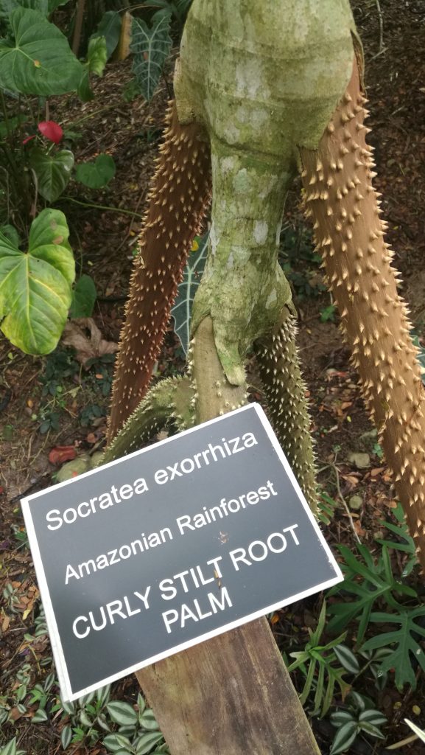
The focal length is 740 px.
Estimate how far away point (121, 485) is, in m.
0.585
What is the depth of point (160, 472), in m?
0.586
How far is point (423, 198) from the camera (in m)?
1.596
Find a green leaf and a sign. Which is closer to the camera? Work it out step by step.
Green leaf: at (189, 290), depth ≈ 116.4 cm
Sign: at (171, 548), depth ≈ 56.2 cm
Compare the depths: 56.2 < 116.4
Answer: sign
